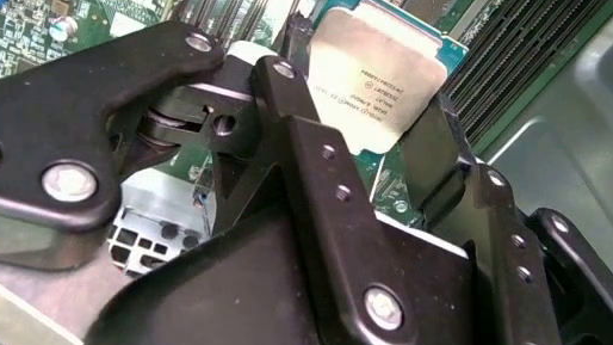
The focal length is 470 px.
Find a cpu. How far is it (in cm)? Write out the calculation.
Pixel: (381, 76)
Edges: (310, 41), (423, 107)
Apparent span = √((423 - 310)² + (107 - 41)²) = 131 px
Physical span ≈ 4.2 cm
Depth = focal length · physical span / apparent span = 470 · 4.2 / 131 = 15.1 cm
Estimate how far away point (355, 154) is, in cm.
16.0
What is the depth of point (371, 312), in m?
0.061
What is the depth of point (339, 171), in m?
0.084
